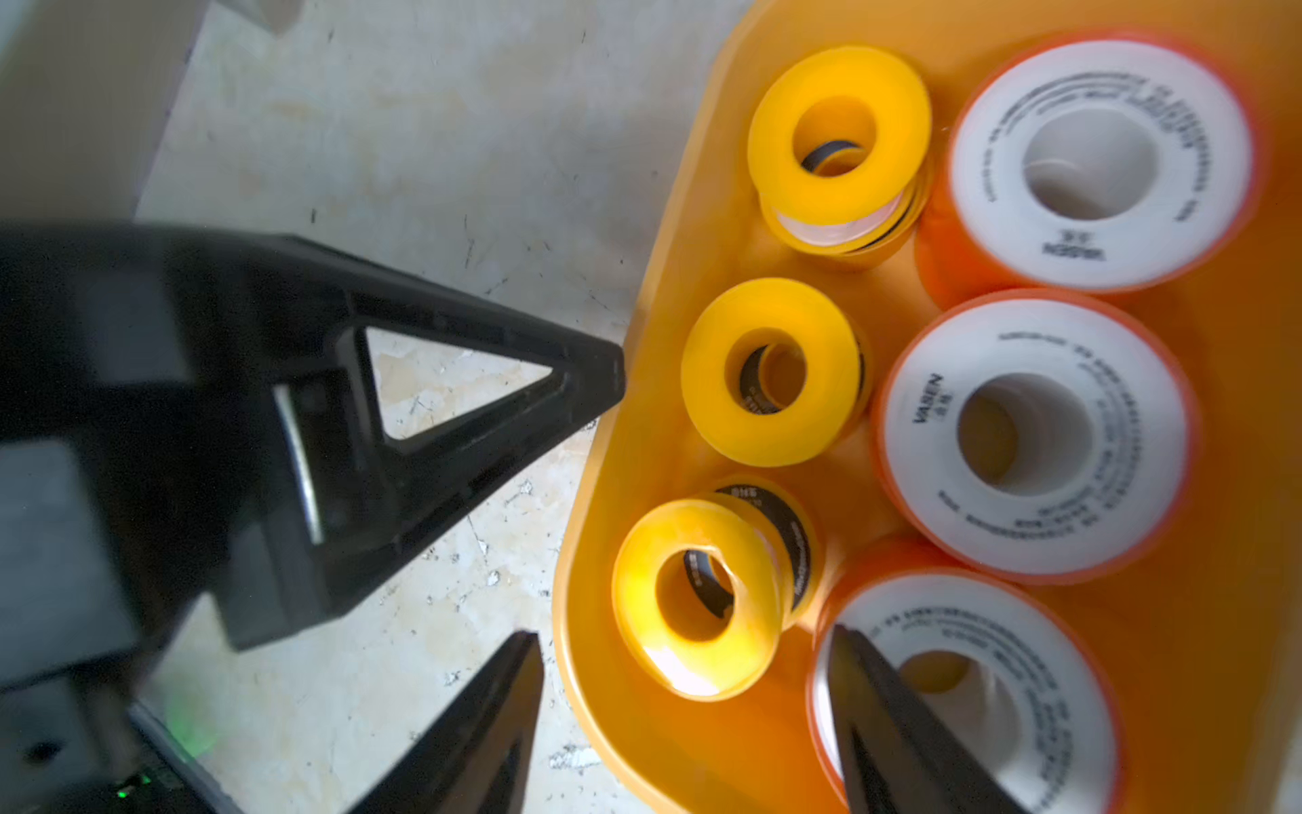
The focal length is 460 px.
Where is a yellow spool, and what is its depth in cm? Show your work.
Position in the image: (770, 312)
Edges: (701, 435), (842, 312)
Apparent size = √((842 − 701)² + (435 − 312)²) = 187 px
Actual size ≈ 5.5 cm
Distance = focal length × actual size / apparent size = 460 × 5.5 / 187 = 13.5 cm
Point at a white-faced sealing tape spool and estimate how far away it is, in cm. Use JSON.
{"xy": [1051, 354], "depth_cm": 11.6}
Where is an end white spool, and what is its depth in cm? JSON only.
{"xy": [1028, 713], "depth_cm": 10.7}
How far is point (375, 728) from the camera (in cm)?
22.7
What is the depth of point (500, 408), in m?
0.10
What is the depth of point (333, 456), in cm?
7.3
